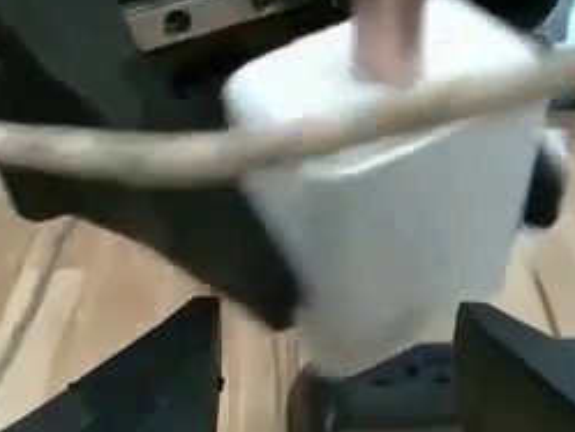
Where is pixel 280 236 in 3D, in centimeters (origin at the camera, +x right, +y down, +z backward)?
(-0.1, 0.3, -10.6)

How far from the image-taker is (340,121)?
91 mm

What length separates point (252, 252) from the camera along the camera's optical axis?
0.110 meters

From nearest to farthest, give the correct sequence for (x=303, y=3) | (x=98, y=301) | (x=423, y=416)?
(x=303, y=3), (x=423, y=416), (x=98, y=301)

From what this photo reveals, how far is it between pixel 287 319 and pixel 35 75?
0.204 feet

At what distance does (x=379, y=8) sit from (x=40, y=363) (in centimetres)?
37.8

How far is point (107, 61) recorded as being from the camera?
133 millimetres

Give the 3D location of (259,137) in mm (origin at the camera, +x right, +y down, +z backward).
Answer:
(-4, -10, -93)

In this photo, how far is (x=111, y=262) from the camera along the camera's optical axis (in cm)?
49.8

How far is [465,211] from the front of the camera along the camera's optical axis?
0.346ft

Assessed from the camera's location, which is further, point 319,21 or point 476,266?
point 319,21

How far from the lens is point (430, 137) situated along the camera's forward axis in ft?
0.312

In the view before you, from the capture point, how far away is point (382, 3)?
0.088 metres

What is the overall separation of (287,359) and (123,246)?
0.512 ft

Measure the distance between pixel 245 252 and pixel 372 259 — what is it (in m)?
0.019

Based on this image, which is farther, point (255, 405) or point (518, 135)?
point (255, 405)

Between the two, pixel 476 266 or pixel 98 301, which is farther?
pixel 98 301

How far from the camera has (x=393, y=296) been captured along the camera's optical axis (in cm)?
11.1

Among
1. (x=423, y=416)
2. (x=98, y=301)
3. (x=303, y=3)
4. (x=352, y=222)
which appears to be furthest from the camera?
(x=98, y=301)

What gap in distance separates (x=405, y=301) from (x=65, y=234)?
1.463 feet

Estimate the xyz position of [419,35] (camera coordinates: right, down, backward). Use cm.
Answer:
(1.6, -2.2, -9.2)

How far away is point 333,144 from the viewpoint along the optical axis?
0.091 metres
